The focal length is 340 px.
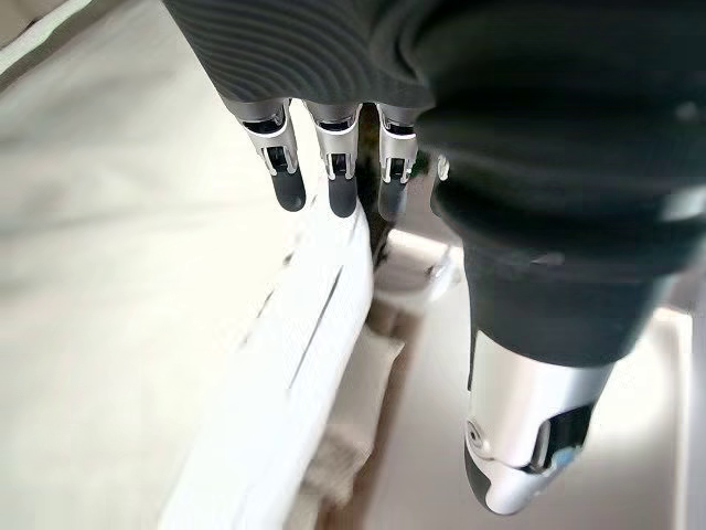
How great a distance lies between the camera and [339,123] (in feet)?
0.470

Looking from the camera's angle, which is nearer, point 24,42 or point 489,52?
point 489,52

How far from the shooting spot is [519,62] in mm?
45

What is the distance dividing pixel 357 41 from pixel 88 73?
1.767ft

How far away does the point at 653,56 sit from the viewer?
0.040 m

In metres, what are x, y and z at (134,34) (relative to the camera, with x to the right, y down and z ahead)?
(-0.307, -0.338, 0.450)

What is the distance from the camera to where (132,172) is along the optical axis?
41.8cm

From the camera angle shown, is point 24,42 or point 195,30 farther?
point 24,42

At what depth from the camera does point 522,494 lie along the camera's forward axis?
7.9 cm

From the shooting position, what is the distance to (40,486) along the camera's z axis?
1.253ft

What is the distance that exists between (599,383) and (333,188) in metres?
0.145

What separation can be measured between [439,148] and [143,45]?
0.576 meters

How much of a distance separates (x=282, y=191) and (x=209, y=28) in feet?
0.305

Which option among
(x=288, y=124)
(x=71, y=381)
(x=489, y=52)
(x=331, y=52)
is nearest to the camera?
(x=489, y=52)

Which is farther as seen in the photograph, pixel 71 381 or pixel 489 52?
pixel 71 381

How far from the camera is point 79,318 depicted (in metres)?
0.388

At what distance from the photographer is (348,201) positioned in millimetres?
186

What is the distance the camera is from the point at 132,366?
0.463 m

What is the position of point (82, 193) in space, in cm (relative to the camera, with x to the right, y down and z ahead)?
(-31.7, -11.0, 38.4)

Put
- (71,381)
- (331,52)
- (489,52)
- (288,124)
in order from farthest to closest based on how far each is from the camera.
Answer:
(71,381) > (288,124) > (331,52) > (489,52)

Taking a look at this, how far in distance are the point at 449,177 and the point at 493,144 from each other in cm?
1.4

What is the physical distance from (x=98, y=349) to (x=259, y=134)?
0.416 m

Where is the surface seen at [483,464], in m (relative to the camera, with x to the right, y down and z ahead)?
(0.026, 0.038, 0.078)
